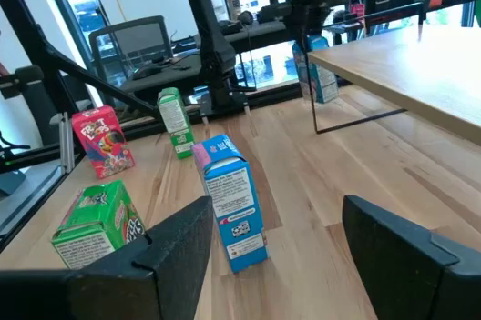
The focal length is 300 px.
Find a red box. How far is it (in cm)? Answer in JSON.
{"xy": [95, 123], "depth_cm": 54.5}
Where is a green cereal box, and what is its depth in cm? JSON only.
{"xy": [176, 119], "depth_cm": 54.6}
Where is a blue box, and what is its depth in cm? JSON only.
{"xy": [323, 79], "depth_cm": 59.7}
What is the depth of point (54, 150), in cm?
76.4
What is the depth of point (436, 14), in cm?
298.7
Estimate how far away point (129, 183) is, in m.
0.54
